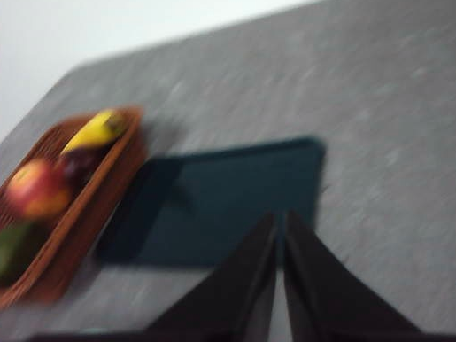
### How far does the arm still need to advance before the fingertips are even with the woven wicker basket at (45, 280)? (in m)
About 0.23 meters.

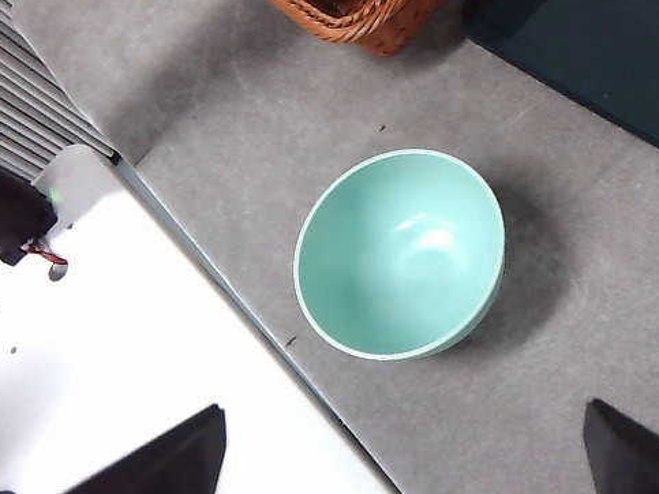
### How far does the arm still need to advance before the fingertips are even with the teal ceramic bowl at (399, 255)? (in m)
About 0.26 meters.

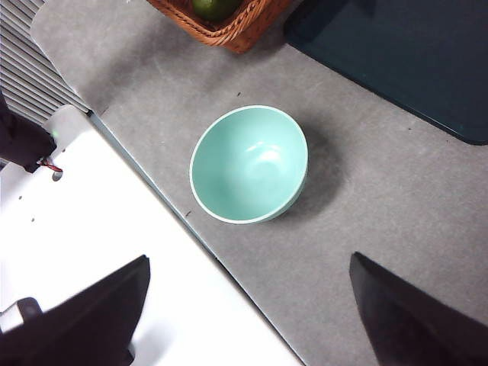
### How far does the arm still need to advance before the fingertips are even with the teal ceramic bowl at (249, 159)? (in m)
About 0.26 meters.

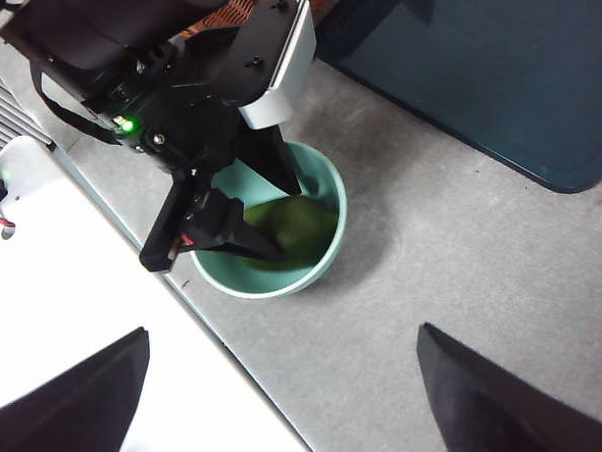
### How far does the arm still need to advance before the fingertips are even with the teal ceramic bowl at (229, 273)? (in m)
About 0.20 meters.

